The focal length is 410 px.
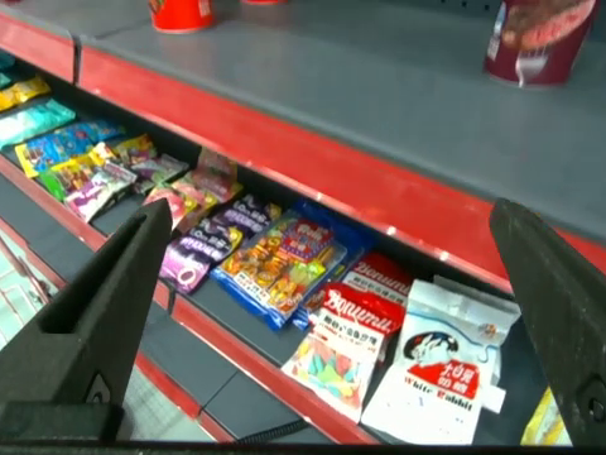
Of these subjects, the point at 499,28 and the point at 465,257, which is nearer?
the point at 465,257

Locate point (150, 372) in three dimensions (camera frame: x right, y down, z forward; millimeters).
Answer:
(-383, 364, 1042)

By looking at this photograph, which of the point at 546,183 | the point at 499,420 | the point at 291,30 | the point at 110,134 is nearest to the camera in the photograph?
the point at 546,183

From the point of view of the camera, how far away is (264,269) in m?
0.69

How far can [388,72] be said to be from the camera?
35.0 cm

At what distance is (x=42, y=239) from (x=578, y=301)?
1.57 m

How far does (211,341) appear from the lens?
2.213ft

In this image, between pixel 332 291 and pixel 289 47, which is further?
pixel 332 291

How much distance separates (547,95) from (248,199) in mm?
630

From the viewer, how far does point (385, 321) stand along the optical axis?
59.6 cm

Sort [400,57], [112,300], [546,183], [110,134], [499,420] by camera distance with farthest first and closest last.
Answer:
[110,134], [499,420], [400,57], [546,183], [112,300]

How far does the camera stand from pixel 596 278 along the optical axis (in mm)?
90

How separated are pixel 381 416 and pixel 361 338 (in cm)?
10.2

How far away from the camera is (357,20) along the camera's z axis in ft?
1.50

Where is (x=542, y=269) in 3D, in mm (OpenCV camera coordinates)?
(57, 10, 101)

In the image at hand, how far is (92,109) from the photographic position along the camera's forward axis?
1171mm

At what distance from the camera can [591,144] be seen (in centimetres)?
26.6

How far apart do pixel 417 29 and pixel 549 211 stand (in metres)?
0.30

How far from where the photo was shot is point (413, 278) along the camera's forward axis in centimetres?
70.6

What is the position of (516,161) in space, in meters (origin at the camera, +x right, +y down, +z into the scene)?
(0.128, -0.040, 0.251)

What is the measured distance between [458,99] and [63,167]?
2.998 ft

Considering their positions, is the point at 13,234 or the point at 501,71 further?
the point at 13,234

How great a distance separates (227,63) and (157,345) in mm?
912
